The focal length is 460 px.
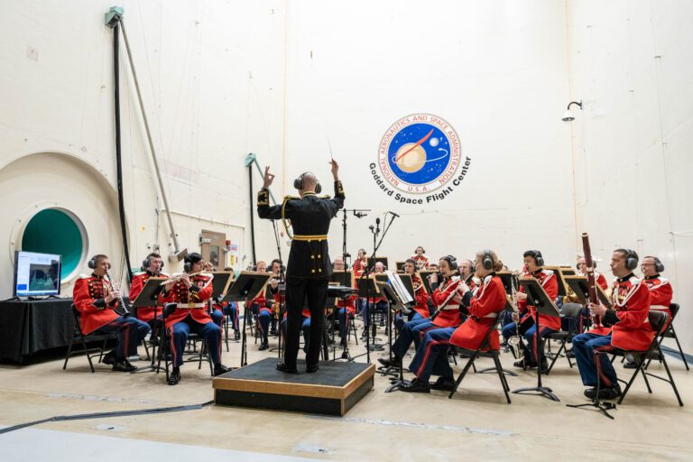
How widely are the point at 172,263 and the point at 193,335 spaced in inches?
160

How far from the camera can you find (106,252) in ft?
24.9

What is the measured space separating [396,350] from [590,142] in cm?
761

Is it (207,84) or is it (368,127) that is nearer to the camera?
(207,84)

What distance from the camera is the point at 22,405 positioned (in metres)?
3.86

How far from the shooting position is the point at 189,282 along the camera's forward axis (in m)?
5.23

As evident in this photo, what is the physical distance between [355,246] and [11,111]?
8693 millimetres

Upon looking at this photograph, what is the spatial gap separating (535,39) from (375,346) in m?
9.81

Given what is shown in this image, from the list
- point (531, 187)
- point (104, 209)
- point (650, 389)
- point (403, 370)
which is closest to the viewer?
point (650, 389)

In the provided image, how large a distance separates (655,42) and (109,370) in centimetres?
878

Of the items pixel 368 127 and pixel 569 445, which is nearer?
pixel 569 445

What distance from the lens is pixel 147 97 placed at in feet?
27.9

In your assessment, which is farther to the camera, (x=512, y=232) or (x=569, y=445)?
(x=512, y=232)

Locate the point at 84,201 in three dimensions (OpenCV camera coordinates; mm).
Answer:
(-4151, -464, 7238)

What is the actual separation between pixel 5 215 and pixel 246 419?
4685mm

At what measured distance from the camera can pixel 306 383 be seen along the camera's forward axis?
3.78 m

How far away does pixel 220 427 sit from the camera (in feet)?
11.0

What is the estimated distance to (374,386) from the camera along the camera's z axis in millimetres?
4730

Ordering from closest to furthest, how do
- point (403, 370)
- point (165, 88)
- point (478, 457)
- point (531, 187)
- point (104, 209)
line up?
1. point (478, 457)
2. point (403, 370)
3. point (104, 209)
4. point (165, 88)
5. point (531, 187)

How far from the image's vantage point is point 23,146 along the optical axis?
6.15 meters

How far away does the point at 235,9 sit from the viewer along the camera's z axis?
1156cm

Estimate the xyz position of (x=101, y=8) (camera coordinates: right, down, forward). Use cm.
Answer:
(-403, -366, 753)

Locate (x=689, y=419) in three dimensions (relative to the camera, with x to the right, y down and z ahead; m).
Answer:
(2.79, 1.53, 3.72)
